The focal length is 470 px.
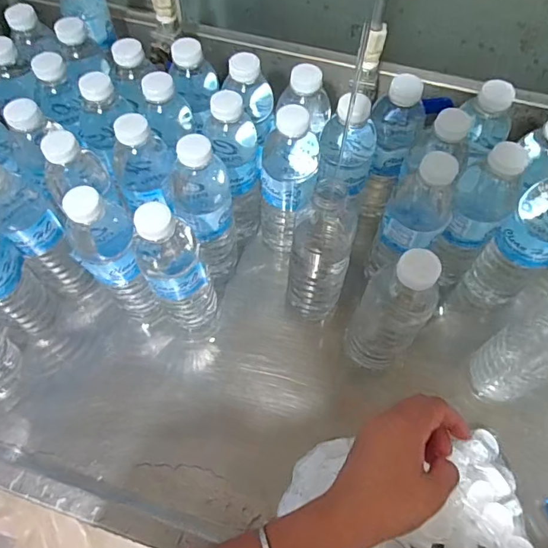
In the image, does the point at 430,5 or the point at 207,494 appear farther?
the point at 430,5

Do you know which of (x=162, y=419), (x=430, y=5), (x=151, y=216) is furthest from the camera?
(x=430, y=5)

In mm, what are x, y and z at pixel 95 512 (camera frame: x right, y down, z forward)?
(-174, 233, 450)

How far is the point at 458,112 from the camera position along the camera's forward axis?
1.436 ft

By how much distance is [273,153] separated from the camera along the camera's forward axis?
480 mm

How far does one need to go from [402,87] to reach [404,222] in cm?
13.4

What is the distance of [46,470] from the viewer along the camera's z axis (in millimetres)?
474

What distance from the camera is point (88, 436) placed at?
0.498 metres

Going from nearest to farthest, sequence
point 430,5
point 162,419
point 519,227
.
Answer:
point 519,227
point 162,419
point 430,5

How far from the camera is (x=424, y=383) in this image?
56.2 cm

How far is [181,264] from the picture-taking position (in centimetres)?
46.8

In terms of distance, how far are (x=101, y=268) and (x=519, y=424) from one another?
469 millimetres

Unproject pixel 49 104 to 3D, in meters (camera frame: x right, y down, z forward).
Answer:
(-0.248, -0.187, 0.515)

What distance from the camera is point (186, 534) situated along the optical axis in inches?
17.52

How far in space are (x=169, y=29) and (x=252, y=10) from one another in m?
0.203

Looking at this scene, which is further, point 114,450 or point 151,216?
point 114,450

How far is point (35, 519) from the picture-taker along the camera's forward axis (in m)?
0.738

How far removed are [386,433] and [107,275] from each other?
11.46 inches

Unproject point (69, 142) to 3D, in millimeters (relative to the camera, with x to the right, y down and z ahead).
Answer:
(-182, -117, 414)

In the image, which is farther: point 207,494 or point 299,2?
point 299,2

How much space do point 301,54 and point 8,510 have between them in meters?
0.816

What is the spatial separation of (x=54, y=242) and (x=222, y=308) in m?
0.202

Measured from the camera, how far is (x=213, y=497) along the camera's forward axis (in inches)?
18.36
